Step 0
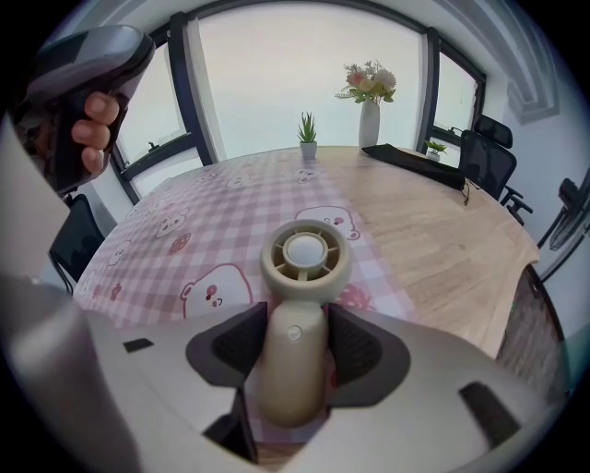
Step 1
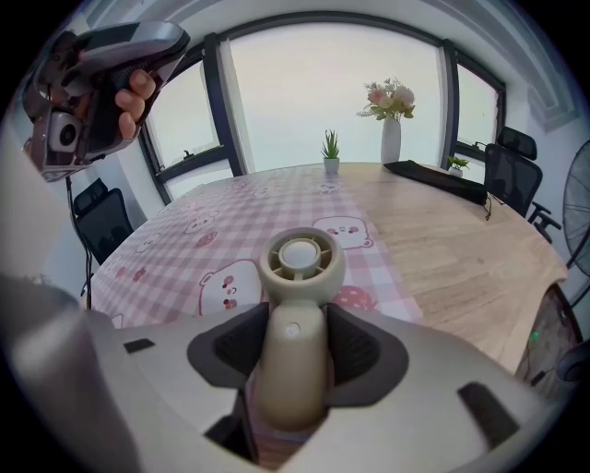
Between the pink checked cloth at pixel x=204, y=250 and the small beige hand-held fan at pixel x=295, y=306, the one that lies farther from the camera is the pink checked cloth.
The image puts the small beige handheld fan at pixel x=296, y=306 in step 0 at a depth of 8.6 cm.
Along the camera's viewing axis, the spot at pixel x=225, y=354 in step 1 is 5.7 cm out.
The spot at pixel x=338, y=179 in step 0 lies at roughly 27.9 cm from the camera.
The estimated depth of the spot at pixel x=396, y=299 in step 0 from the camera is 10.4 cm.
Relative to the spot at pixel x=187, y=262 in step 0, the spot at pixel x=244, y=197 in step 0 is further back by 10.2 cm.
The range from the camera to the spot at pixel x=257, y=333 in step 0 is 7.8 cm.
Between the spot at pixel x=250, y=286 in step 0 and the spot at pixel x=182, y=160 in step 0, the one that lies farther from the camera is the spot at pixel x=182, y=160 in step 0.
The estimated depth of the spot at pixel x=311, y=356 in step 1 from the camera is 7.1 cm.
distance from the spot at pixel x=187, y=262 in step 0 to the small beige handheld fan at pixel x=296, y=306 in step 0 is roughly 16.1 cm
